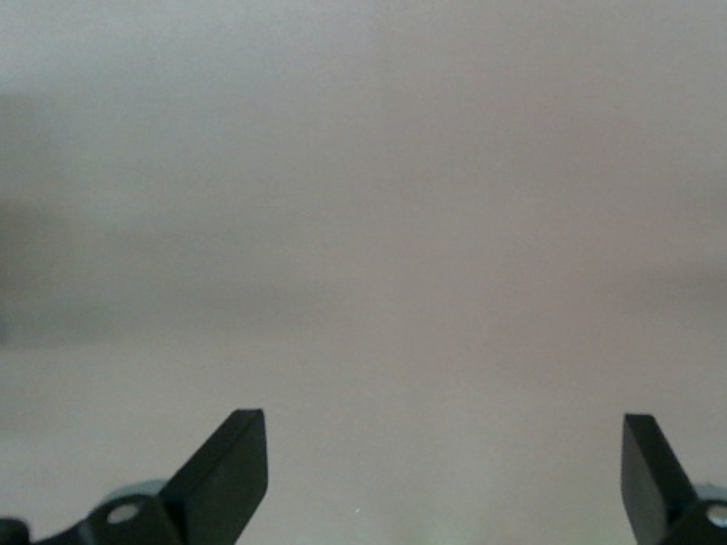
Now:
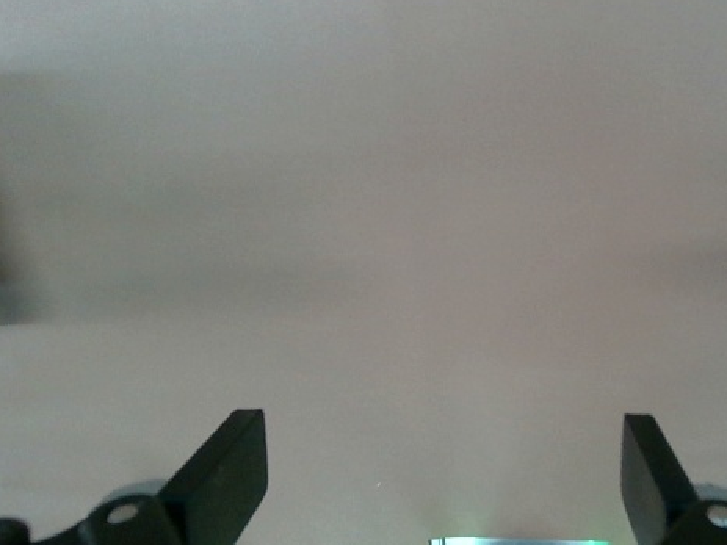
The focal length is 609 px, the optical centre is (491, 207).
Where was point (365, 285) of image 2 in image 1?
[349, 309]
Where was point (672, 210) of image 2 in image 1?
[650, 237]
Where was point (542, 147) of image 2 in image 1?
[525, 175]
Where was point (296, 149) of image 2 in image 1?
[284, 174]
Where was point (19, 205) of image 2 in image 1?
[1, 226]
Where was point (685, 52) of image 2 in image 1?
[661, 86]
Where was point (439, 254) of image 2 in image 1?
[423, 278]
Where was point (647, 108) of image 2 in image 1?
[626, 139]
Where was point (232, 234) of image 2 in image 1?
[217, 256]
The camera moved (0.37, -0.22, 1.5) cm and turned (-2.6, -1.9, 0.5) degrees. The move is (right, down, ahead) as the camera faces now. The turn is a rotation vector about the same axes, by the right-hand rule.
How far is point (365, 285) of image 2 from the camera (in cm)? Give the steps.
In image 1: (349, 309)
Lens distortion: small
Corrected for the turn = (349, 309) rotated by (2.6, 1.9, -0.5) degrees = (372, 281)
Disparity in x = 372 − 365 = 7 px, too small to triangulate
Depth ≈ 58.8 cm
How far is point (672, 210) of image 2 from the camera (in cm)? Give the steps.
In image 1: (650, 237)
Lens distortion: small
Corrected for the turn = (650, 237) rotated by (2.6, 1.9, -0.5) degrees = (672, 208)
Disparity in y = 208 − 210 = -2 px, too small to triangulate
Depth ≈ 53.7 cm
